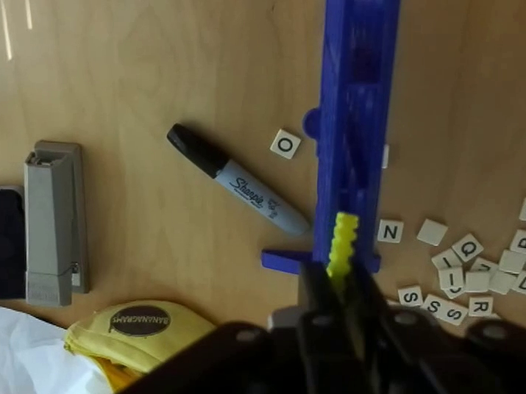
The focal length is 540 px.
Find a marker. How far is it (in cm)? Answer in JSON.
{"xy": [195, 148], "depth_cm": 41.5}
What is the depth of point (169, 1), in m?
0.392
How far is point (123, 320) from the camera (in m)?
0.473
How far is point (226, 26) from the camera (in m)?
0.394
